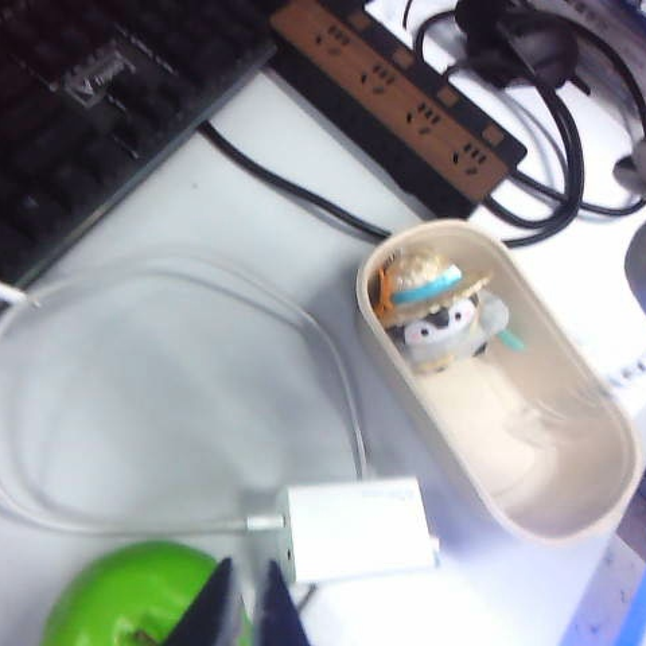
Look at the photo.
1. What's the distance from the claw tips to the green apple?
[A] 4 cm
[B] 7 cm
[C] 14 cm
[C]
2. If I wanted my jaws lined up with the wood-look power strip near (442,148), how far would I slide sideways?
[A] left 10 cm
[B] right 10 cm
[B]
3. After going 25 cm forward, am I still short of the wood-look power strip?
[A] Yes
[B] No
[A]
